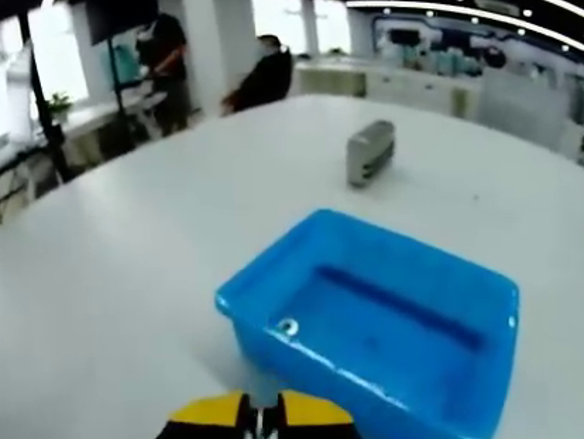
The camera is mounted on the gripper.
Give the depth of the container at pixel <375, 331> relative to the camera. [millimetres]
198 mm
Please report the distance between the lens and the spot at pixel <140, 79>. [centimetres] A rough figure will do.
140 cm
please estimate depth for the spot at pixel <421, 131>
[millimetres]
626 mm
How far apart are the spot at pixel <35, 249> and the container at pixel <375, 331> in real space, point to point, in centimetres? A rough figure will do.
44 cm
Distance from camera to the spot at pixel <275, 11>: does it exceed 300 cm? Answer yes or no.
yes
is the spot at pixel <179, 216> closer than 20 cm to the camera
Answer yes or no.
no
